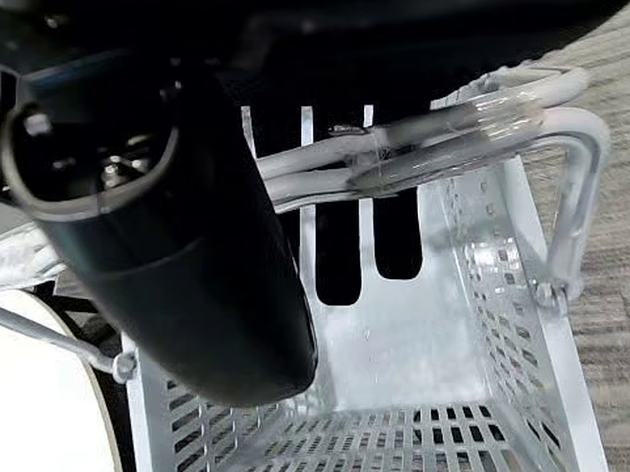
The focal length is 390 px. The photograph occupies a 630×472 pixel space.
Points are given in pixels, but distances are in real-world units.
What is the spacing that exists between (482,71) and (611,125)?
0.671 metres

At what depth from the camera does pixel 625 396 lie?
51.2cm

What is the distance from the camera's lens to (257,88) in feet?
0.224

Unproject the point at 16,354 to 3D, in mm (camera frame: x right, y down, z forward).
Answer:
(-398, 157, 523)

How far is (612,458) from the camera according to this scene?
50.4 centimetres

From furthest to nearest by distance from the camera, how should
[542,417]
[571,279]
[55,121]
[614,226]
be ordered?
1. [614,226]
2. [542,417]
3. [571,279]
4. [55,121]

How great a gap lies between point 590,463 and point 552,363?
0.048 metres

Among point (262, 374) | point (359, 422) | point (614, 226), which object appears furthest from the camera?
point (614, 226)

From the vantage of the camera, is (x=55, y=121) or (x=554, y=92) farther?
(x=554, y=92)

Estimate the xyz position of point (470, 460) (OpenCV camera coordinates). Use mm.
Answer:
(110, 159, 288)

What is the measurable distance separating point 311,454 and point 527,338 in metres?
0.216

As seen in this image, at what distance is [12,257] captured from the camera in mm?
144

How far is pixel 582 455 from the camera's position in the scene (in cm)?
19.5

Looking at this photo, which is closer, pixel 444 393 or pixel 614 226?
pixel 444 393

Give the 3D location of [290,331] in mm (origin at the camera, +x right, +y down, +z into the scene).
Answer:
(-5, 18, 78)

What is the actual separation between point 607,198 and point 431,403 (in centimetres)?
40.0

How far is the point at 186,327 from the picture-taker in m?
0.064

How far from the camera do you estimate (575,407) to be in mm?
197

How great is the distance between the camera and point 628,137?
0.572 meters

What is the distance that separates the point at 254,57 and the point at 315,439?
0.381m

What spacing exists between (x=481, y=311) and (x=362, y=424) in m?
0.167

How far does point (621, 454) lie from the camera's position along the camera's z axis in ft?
1.646

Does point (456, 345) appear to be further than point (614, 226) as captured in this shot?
No
